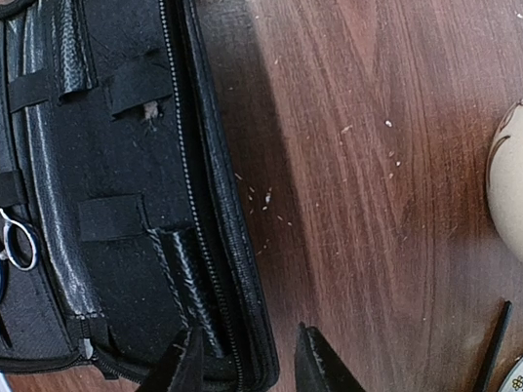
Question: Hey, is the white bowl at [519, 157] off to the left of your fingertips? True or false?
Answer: false

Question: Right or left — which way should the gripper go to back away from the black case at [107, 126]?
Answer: right

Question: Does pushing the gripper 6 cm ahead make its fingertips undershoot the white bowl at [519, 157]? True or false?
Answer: false

